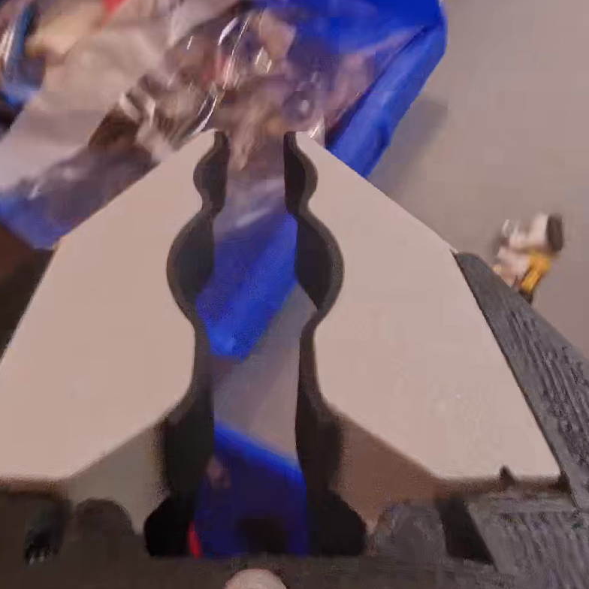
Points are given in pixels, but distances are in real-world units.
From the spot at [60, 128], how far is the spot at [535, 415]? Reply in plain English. Going straight from the spot at [60, 128] to the spot at [535, 415] covers 29.1 cm.
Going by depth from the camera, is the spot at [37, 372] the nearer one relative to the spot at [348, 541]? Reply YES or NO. YES
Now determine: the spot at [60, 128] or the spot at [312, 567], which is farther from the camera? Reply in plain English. Of the spot at [60, 128] and the spot at [312, 567], the camera is farther from the spot at [60, 128].
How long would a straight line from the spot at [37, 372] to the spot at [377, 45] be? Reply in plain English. The spot at [37, 372] and the spot at [377, 45] are 24.7 cm apart.
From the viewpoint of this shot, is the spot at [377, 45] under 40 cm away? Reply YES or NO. YES
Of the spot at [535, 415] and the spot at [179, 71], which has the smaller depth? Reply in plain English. Looking at the spot at [535, 415] and the spot at [179, 71], what sits nearer the lens is the spot at [535, 415].
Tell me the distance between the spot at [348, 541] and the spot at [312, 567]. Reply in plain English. Measured point to point, the spot at [348, 541] and the spot at [312, 567] are 24.6 cm apart.
